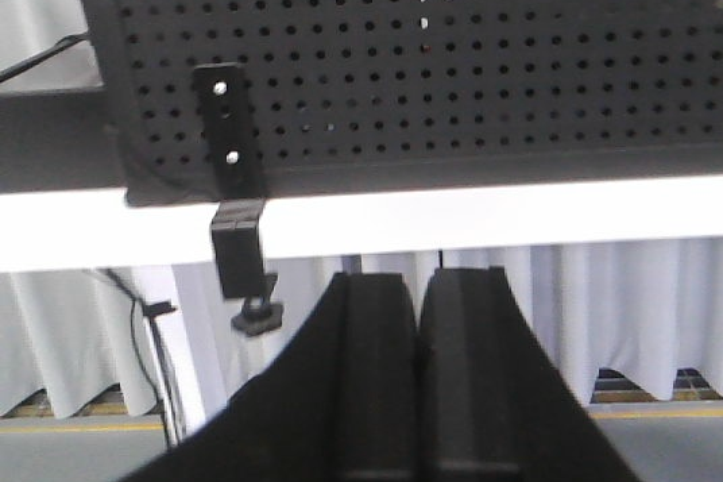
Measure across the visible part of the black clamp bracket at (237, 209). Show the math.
Physical size ≈ 18.1 cm
Opposite edges: (217, 64), (256, 334)
Apparent size = √((256 - 217)² + (334 - 64)²) = 273 px
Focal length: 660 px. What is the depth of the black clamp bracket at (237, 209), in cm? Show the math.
Depth = focal length · physical size / apparent size = 660 · 18.1 / 273 = 43.8 cm
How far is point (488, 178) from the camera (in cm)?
43.7
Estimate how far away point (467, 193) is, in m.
0.44
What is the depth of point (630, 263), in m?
1.30
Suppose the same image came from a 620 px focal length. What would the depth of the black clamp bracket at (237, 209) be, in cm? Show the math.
Depth = focal length · physical size / apparent size = 620 · 18.1 / 273 = 41.1 cm
